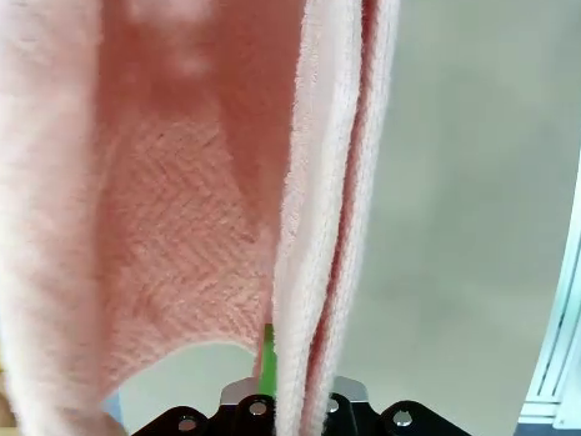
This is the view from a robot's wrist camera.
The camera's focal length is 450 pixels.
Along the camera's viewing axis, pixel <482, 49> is 44.9 cm out.
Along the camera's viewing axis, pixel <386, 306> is 53.2 cm out.
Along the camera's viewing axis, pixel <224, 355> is 59.2 cm out.
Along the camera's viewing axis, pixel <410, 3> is 45.5 cm out.
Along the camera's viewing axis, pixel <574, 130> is 44.5 cm out.
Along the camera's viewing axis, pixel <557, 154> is 45.5 cm out.
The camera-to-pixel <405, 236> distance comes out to 51.1 cm.
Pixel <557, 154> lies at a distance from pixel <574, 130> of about 3.5 cm.
